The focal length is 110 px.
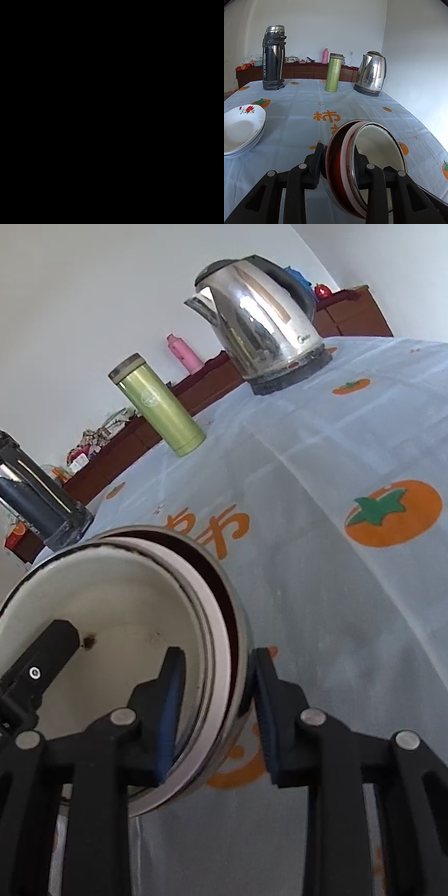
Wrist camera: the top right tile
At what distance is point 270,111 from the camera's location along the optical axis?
0.291 m

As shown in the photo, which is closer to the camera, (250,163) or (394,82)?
(250,163)

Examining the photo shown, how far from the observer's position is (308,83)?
58.0cm

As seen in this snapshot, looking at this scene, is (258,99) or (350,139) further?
(258,99)

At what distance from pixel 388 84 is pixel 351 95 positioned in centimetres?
203.8

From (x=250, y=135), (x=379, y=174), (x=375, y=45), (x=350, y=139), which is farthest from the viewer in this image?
(x=375, y=45)

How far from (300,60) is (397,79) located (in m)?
2.151

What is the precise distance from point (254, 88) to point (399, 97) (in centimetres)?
216.3

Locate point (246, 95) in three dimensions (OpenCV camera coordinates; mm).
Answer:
(-434, -90, 372)

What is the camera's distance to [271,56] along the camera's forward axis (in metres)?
0.369

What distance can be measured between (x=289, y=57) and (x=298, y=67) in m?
0.461

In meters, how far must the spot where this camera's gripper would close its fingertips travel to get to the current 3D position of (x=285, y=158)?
0.112

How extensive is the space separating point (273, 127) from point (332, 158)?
21.6 centimetres

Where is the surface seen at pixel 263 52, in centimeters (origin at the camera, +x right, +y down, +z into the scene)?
(-33.4, -28.6, 35.2)

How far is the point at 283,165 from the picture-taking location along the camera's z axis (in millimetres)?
156

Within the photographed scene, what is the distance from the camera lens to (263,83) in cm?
42.8

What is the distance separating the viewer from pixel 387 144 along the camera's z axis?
13.2 cm

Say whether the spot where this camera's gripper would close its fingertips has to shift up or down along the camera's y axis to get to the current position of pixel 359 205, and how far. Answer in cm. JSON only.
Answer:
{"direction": "down", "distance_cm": 2.2}

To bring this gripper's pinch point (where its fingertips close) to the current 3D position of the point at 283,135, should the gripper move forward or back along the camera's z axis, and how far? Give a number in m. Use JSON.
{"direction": "forward", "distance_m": 0.091}

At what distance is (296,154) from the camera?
0.183m

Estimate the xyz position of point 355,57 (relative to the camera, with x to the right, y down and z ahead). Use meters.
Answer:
(0.483, -1.339, 2.320)

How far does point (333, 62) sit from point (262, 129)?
0.389 metres

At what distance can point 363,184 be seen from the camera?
62 mm

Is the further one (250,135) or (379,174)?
(250,135)

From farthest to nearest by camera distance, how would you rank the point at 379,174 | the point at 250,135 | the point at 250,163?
1. the point at 250,135
2. the point at 250,163
3. the point at 379,174

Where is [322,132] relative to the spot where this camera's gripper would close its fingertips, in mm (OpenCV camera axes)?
(-31, 5, 122)

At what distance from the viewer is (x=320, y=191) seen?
0.421ft
